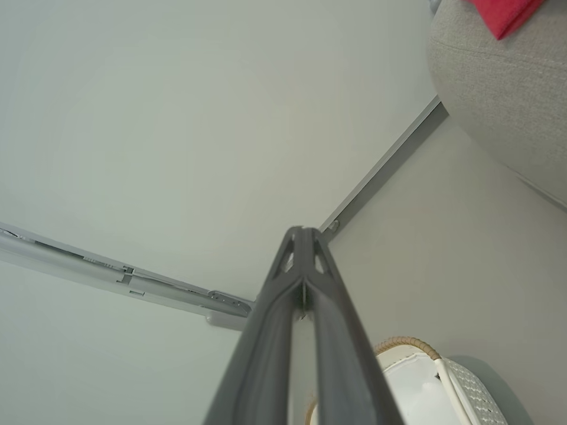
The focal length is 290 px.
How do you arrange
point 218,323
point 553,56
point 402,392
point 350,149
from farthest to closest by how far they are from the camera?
point 218,323 → point 350,149 → point 402,392 → point 553,56

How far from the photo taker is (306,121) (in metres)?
0.66

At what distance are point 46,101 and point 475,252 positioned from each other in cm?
86.3

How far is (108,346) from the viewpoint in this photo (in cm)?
64.6

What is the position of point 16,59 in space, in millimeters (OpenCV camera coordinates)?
(-486, -280, 516)

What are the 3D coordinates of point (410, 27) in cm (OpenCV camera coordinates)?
(25.4, -37.0, 55.7)

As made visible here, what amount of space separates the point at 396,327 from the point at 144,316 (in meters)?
0.60

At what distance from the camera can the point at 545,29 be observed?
190 mm

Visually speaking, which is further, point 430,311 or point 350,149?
point 350,149

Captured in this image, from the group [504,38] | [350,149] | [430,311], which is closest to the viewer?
[504,38]

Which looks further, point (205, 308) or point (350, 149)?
point (205, 308)

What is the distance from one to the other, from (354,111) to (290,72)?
0.543 feet

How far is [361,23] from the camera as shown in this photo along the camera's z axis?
0.55 metres

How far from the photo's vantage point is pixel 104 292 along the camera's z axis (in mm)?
722

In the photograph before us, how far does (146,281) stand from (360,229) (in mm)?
629

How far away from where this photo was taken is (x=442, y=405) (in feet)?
1.34

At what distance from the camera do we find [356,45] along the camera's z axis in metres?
0.57

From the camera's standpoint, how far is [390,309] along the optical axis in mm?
614

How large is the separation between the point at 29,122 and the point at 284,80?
0.53 m

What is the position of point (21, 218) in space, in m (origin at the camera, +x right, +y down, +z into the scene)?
(-0.643, 0.014, 0.710)

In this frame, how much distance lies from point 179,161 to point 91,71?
0.24m

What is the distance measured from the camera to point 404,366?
0.43 m

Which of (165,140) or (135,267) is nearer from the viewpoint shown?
(165,140)
